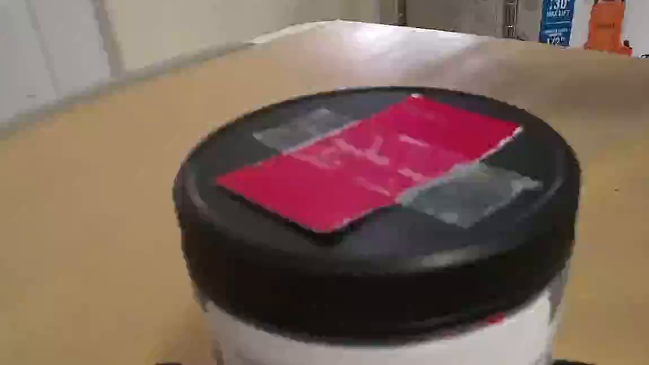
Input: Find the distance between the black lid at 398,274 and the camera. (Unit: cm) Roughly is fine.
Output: The depth is 6cm.
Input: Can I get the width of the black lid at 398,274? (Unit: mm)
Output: I'd estimate 55mm.
